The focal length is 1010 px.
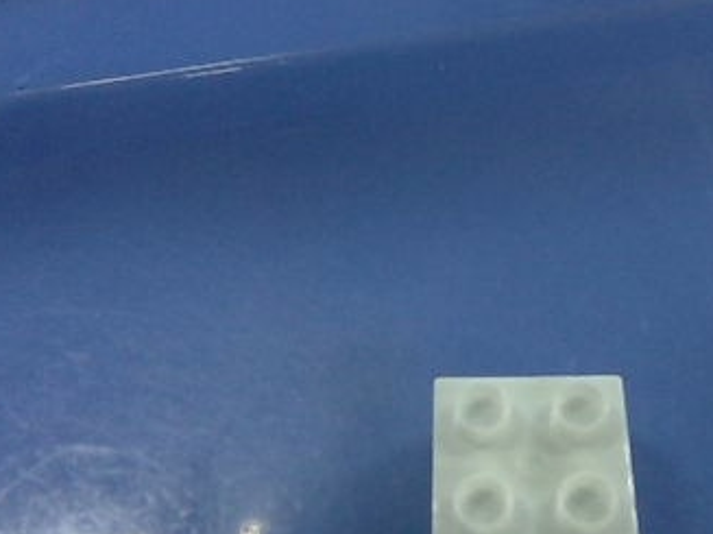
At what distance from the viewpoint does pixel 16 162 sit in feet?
0.747

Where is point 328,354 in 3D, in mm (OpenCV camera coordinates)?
(-5, 17, 194)

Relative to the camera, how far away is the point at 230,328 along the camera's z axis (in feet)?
0.654

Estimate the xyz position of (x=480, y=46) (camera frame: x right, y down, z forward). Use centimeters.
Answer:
(2.9, -5.2, 23.8)

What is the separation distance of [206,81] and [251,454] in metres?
0.094

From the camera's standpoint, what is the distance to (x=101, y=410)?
0.630 ft

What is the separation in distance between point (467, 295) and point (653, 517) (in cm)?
5.6

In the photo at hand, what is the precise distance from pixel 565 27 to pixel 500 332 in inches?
3.39

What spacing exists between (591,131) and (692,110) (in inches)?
0.93

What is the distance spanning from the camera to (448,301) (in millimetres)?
198

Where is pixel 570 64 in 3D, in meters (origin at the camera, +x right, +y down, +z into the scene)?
(0.049, -0.047, 0.232)

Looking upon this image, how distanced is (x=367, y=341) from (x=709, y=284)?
6.9cm

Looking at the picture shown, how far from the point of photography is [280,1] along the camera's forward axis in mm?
232

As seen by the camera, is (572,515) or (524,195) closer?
(572,515)

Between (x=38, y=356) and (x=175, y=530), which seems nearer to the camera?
(x=175, y=530)

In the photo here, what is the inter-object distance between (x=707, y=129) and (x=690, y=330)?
52mm

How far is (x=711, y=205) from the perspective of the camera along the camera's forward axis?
0.205 meters

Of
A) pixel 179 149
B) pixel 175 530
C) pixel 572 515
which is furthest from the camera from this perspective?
pixel 179 149

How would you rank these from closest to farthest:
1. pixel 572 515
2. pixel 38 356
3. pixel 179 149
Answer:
pixel 572 515, pixel 38 356, pixel 179 149

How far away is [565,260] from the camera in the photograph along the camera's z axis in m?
0.201

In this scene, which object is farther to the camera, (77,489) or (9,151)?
(9,151)

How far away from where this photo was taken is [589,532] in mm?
149

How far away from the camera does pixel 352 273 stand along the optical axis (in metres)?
0.204
